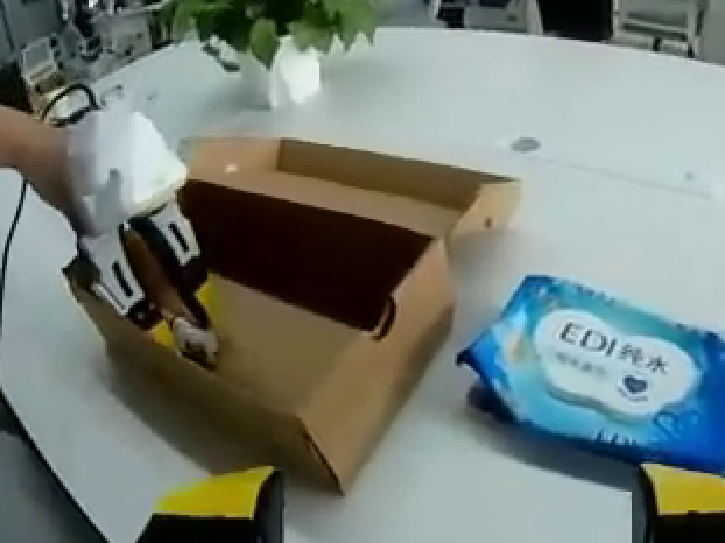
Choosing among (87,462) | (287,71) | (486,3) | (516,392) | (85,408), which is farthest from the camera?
(486,3)

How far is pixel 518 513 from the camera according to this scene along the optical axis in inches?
9.72

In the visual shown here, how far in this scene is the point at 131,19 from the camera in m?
5.12

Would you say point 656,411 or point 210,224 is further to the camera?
point 210,224

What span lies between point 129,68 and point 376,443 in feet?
5.79

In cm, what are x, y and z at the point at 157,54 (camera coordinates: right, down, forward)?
(-82.7, -81.5, 166.0)

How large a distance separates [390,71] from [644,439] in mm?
840

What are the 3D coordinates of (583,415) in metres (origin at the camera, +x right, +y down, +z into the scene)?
(0.123, 0.084, 0.251)

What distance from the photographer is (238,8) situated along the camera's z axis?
669mm

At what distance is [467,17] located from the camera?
3.92 m

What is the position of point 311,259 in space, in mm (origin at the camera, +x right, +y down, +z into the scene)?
(-42, -9, 399)

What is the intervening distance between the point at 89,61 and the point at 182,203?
6.27 m

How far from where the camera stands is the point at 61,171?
0.28 m

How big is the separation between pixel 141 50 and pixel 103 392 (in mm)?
6014

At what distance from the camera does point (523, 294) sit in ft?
1.08

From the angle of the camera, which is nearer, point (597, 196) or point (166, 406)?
point (166, 406)

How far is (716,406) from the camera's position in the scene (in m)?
0.23

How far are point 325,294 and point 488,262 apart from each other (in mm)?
144

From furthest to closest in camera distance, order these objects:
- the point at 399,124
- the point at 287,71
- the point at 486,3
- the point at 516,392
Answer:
the point at 486,3
the point at 287,71
the point at 399,124
the point at 516,392

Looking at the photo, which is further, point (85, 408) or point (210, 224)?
point (210, 224)

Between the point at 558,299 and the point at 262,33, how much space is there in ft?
1.87

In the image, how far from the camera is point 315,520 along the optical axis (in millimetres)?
269

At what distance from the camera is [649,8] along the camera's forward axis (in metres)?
2.30
